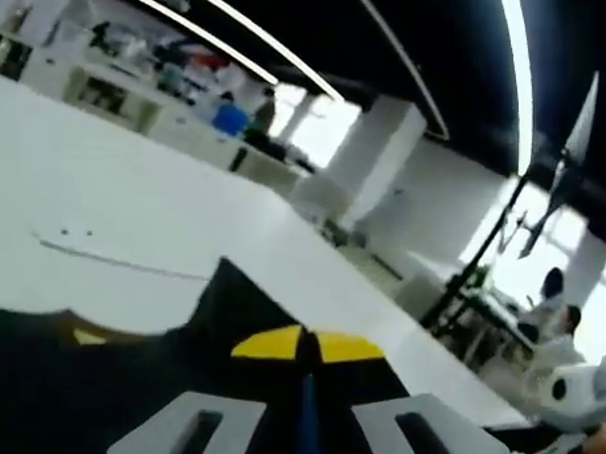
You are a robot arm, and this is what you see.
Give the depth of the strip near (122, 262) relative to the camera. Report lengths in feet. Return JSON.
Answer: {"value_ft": 0.8}
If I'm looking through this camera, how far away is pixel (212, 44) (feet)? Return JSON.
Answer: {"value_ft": 15.7}
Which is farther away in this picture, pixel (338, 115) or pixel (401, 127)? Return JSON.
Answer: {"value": "pixel (338, 115)"}
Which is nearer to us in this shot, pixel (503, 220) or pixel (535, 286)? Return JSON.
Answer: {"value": "pixel (503, 220)"}
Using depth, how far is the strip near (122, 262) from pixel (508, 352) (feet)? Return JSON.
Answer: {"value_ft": 7.6}
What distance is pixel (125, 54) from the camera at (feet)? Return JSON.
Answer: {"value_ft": 12.6}
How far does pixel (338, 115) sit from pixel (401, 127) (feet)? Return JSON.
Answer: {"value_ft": 5.3}
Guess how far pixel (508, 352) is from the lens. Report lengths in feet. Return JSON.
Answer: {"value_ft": 5.0}
